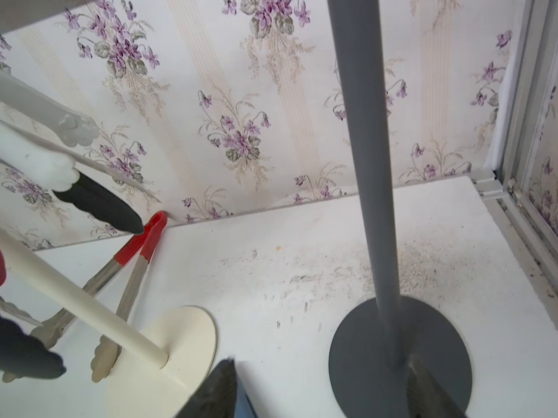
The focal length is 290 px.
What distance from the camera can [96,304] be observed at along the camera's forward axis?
31.4cm

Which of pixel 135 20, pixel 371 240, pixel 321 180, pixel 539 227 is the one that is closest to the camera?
pixel 371 240

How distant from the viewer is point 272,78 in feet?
1.490

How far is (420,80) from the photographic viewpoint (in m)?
0.409

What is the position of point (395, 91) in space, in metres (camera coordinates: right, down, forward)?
(0.181, -0.168, 0.425)

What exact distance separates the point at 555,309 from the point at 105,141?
701 millimetres

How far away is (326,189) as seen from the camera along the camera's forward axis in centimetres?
54.8

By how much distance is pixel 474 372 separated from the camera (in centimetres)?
25.3

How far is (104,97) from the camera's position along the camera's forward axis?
0.514 metres

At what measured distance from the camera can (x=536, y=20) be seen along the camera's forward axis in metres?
0.321

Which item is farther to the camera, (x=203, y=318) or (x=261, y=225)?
(x=261, y=225)

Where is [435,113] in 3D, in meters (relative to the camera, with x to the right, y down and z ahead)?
(0.249, -0.141, 0.431)

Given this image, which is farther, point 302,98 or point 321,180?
point 321,180

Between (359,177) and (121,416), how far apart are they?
1.221 feet

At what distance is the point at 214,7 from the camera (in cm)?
41.3

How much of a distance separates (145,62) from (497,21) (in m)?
0.500

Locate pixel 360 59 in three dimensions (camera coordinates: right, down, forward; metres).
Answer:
(0.038, -0.064, 0.130)

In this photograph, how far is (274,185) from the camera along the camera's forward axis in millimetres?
562

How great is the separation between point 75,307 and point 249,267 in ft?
0.693

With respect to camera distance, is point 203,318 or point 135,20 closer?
point 203,318

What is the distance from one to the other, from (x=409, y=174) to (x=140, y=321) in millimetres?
484

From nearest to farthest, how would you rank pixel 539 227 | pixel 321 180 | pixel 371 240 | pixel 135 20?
pixel 371 240 < pixel 539 227 < pixel 135 20 < pixel 321 180

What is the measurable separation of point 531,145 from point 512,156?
3.0cm
